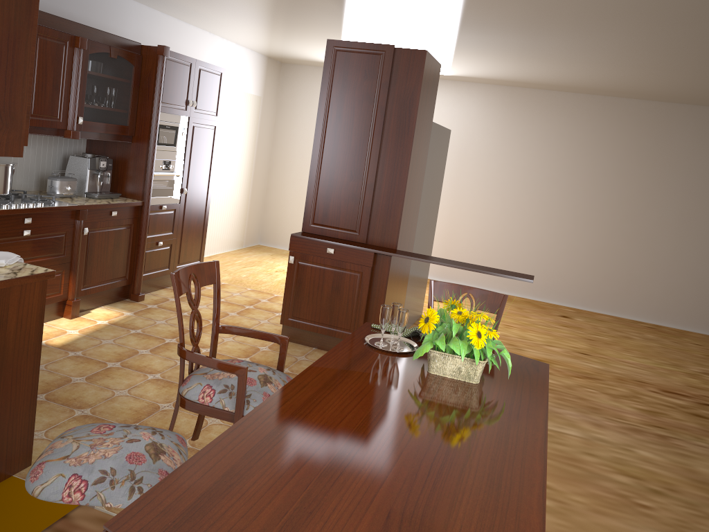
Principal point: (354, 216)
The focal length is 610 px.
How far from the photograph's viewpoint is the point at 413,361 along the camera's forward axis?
213 cm

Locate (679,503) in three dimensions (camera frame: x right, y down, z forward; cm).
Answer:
(157, 138, 295)

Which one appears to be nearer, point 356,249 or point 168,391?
point 168,391

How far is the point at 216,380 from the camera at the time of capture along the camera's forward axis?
217cm

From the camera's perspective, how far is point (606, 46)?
4.45 meters

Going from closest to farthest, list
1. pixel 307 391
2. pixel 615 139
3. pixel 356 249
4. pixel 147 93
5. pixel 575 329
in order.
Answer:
pixel 307 391, pixel 356 249, pixel 147 93, pixel 575 329, pixel 615 139

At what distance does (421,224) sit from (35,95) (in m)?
2.93

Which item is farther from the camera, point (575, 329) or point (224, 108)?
point (224, 108)

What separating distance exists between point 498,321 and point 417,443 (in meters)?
1.14

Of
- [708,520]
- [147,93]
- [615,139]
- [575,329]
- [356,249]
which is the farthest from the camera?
[615,139]

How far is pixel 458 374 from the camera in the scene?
2007 mm

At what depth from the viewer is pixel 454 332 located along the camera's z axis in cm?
198

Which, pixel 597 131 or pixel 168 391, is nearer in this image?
pixel 168 391

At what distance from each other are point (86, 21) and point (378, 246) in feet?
9.48

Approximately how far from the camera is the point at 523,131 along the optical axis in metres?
7.22

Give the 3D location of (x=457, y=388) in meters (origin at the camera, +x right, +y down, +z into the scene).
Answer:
(0.33, 0.54, 1.94)

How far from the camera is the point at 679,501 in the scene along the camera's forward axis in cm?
298

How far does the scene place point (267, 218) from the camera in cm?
832

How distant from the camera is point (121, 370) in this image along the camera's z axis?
3.55 meters

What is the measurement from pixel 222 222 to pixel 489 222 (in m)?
3.22

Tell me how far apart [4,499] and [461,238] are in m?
5.93

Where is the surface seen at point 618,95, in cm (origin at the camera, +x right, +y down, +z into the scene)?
(293, -134, 678)

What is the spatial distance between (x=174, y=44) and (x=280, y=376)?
4487mm
